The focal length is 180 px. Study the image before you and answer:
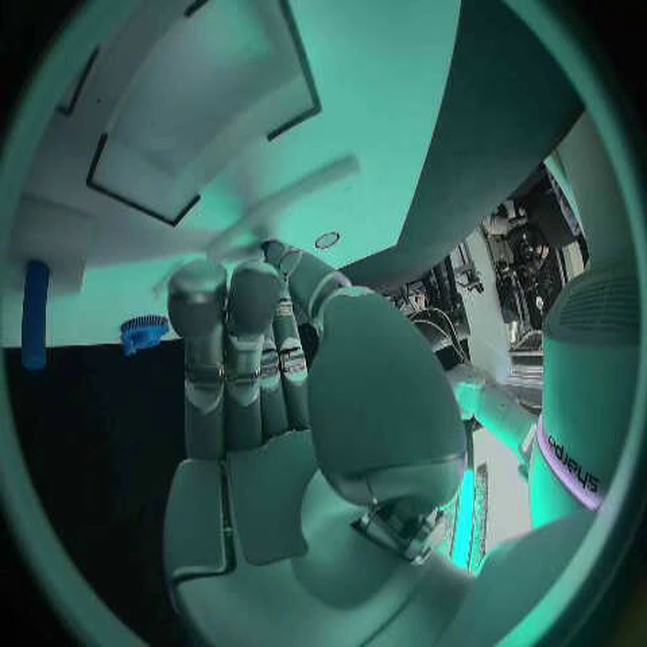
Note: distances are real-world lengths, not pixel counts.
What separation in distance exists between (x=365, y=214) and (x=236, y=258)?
109mm

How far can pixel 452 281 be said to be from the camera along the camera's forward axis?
1.831 ft

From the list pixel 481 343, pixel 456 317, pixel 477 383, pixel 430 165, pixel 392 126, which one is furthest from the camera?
pixel 481 343

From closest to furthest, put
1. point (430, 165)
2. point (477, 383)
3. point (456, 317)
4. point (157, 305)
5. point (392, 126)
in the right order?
point (392, 126)
point (430, 165)
point (157, 305)
point (477, 383)
point (456, 317)

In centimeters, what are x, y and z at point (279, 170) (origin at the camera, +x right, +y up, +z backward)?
(-2.0, 5.9, -7.6)

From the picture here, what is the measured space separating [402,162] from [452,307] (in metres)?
0.61

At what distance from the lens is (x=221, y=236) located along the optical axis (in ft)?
0.34

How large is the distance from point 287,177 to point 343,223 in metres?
0.07

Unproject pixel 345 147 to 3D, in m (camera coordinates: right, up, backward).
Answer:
(0.013, 0.072, -0.077)

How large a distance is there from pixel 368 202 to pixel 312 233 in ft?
0.16

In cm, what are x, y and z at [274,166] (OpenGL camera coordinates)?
(-2.2, 5.9, -7.3)

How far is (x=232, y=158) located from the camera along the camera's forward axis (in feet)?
0.16

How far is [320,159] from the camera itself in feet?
0.26

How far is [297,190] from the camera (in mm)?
92

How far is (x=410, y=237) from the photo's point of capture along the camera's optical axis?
0.750 ft

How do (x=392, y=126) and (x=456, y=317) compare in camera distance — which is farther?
(x=456, y=317)

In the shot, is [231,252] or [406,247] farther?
[406,247]

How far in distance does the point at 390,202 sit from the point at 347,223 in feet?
0.13

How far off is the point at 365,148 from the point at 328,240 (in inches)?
3.18

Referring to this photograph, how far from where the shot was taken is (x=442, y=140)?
80 mm

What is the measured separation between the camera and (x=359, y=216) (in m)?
0.14

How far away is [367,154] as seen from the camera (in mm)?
84

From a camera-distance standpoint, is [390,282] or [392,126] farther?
[390,282]
